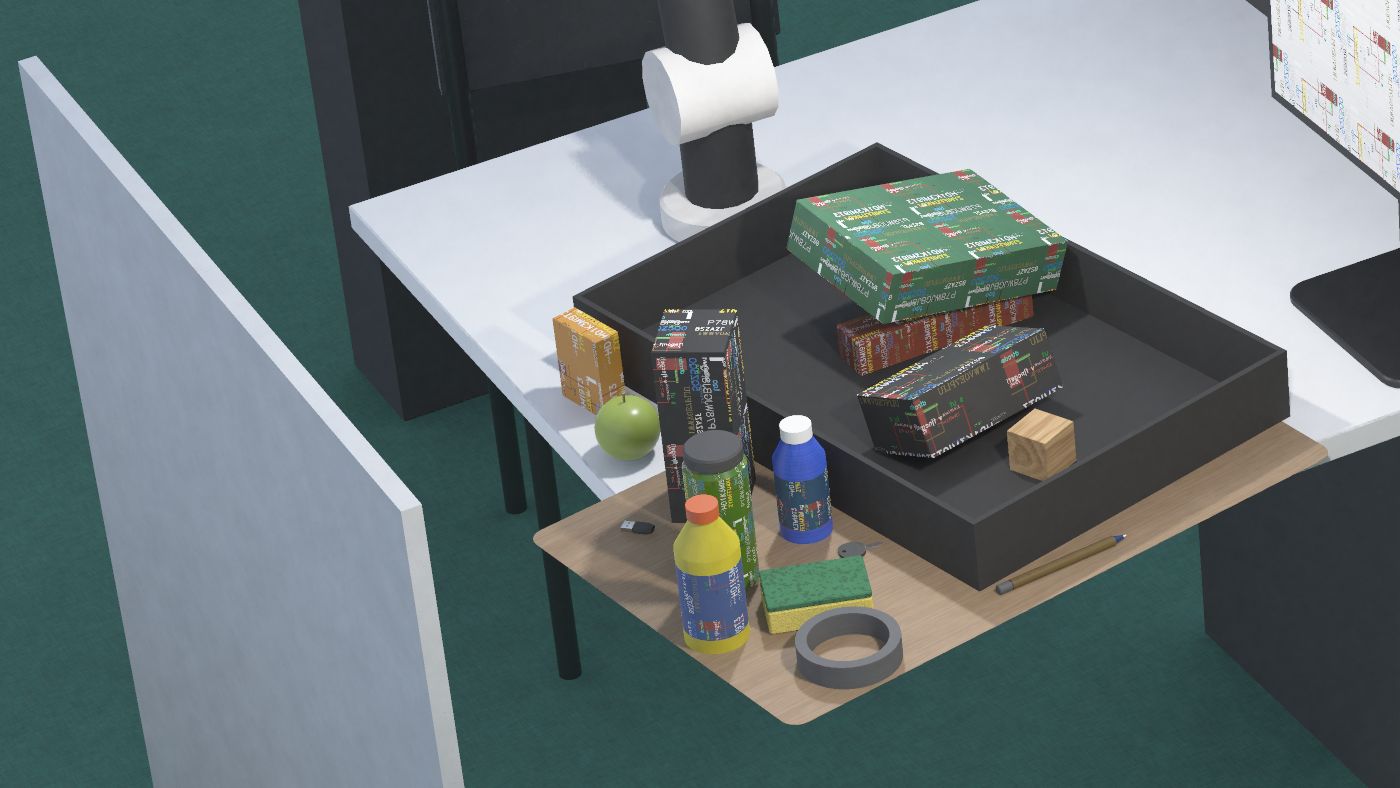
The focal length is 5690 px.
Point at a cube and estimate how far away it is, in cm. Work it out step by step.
Pixel: (1041, 445)
Edges: (1038, 410), (1044, 479)
Size in pixels = sqrt((1044 - 1038)^2 + (479 - 410)^2) = 69 px
Physical size ≈ 6.9 cm
Depth = focal length * physical size / size in pixels = 5690 * 6.9 / 69 = 569.0 cm
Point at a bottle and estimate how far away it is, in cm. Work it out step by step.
Pixel: (710, 580)
Edges: (700, 495), (719, 653)
Size in pixels = sqrt((719 - 700)^2 + (653 - 495)^2) = 159 px
Physical size ≈ 15.4 cm
Depth = focal length * physical size / size in pixels = 5690 * 15.4 / 159 = 551.1 cm
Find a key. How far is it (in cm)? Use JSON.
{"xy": [856, 549], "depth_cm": 534.4}
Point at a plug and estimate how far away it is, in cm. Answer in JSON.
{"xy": [637, 527], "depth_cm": 540.5}
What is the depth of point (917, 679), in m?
6.80
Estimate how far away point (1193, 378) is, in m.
5.54
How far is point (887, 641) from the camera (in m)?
5.21
